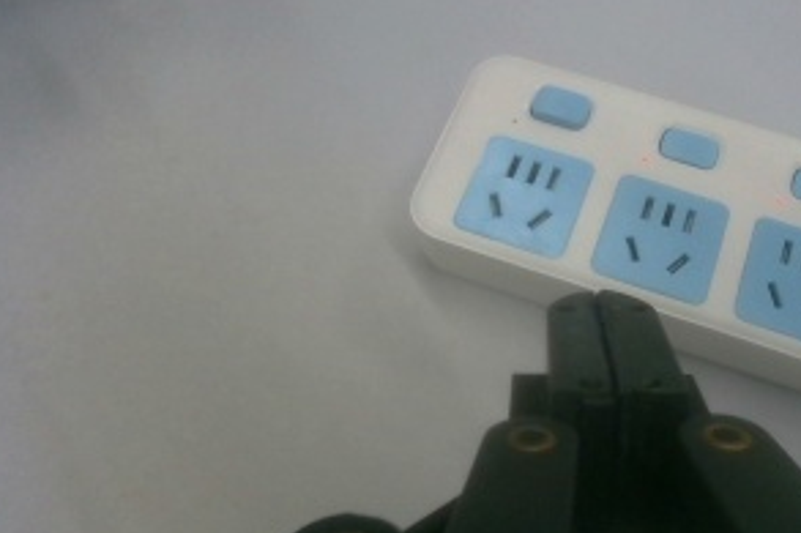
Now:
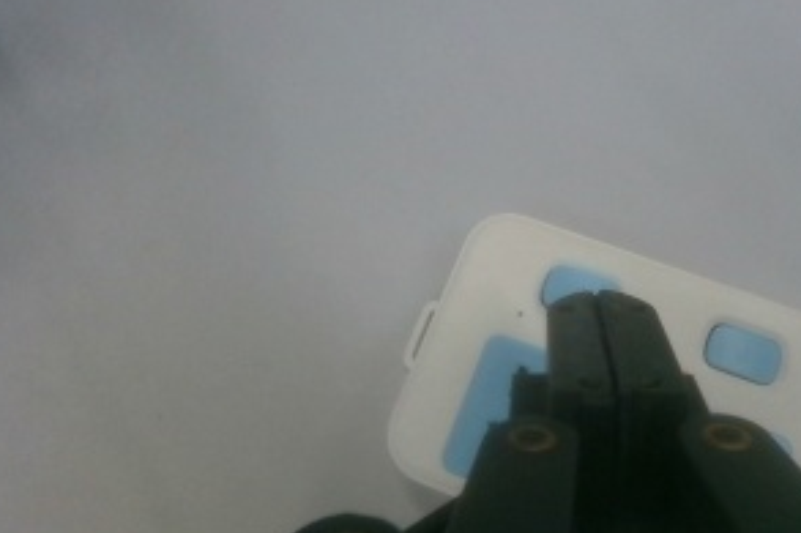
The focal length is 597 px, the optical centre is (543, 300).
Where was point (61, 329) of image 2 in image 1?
[137, 169]
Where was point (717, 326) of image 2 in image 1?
[668, 130]
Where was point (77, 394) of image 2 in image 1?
[149, 217]
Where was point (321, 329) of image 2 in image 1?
[352, 168]
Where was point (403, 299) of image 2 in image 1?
[419, 146]
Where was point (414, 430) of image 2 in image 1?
[432, 200]
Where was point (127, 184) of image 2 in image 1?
[194, 65]
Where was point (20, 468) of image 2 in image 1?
[101, 271]
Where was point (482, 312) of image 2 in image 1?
[486, 120]
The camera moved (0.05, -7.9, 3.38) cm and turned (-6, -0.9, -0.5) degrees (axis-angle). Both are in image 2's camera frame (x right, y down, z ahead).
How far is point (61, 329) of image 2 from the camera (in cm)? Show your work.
In image 1: (137, 169)
Lens distortion: small
Without the rotation = (137, 169) rotated by (6, 0.9, 0.5) degrees = (140, 100)
Parallax in y = 100 - 329 = -229 px
Pixels from centre = 100 - 300 = -200 px
Depth = (focal length * move down - pixels from centre * move ahead) / parallax = (597 * (-7.9) - (-200) * 3.38) / (-229) = (-4716.3 - (-676)) / (-229) = -4040.3 / (-229) = 17.6 cm
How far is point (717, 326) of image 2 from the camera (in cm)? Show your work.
In image 1: (668, 130)
Lens distortion: small
Without the rotation = (668, 130) rotated by (6, 0.9, 0.5) degrees = (684, 61)
Parallax in y = 61 - 326 = -265 px
Pixels from centre = 61 - 300 = -239 px
Depth = (focal length * move down - pixels from centre * move ahead) / parallax = (597 * (-7.9) - (-239) * 3.38) / (-265) = (-4716.3 - (-807.82)) / (-265) = -3908.48 / (-265) = 14.7 cm
